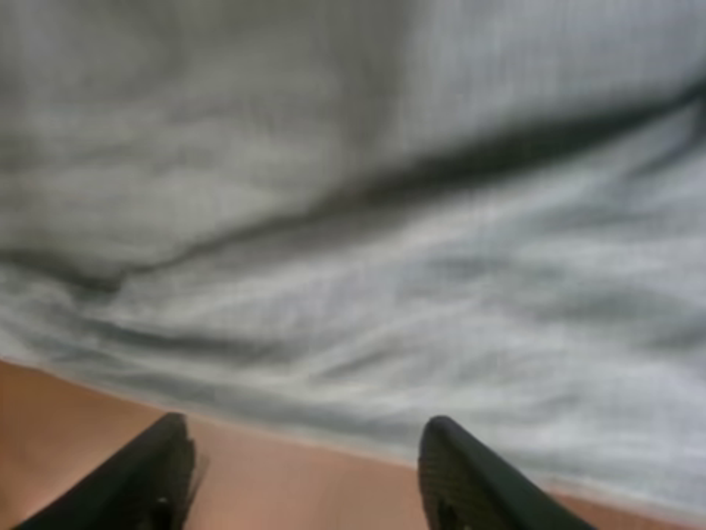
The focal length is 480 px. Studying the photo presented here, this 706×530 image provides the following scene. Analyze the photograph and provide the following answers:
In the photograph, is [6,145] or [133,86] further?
[6,145]

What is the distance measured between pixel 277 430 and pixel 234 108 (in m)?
0.167

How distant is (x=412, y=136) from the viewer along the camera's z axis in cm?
13.6

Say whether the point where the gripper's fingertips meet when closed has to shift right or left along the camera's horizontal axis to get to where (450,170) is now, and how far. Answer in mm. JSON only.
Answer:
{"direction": "right", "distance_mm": 37}

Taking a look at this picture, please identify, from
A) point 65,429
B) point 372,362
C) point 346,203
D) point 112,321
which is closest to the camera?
point 346,203

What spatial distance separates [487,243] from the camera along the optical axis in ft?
0.472

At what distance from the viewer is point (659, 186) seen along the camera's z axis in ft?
0.389

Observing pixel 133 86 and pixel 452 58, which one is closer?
pixel 452 58

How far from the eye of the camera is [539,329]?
0.151 meters

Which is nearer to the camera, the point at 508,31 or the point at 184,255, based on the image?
the point at 508,31

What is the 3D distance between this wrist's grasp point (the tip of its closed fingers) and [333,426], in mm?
135

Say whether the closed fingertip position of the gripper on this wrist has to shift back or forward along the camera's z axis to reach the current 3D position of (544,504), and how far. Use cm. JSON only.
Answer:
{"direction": "back", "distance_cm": 3.2}

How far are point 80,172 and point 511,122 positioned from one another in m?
0.188

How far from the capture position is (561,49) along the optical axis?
0.367 feet

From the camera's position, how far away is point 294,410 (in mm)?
229

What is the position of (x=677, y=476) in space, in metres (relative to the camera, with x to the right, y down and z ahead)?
(0.099, 0.065, 0.156)

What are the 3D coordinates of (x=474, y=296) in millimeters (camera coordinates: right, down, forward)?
(38, 10, 155)

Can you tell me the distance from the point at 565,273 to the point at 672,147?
0.040 m

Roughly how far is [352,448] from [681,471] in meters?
0.125

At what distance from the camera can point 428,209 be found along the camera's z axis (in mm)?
146

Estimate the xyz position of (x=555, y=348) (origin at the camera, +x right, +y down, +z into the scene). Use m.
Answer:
(0.061, 0.025, 0.152)

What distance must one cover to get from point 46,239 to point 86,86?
0.383 feet

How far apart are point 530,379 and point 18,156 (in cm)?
25.5

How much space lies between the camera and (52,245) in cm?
25.6

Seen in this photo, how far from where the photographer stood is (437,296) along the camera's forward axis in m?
0.161

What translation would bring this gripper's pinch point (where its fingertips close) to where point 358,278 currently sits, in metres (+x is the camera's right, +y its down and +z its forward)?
(0.011, -0.030, 0.077)

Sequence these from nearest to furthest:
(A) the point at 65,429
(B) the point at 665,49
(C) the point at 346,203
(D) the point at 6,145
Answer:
(B) the point at 665,49
(C) the point at 346,203
(D) the point at 6,145
(A) the point at 65,429
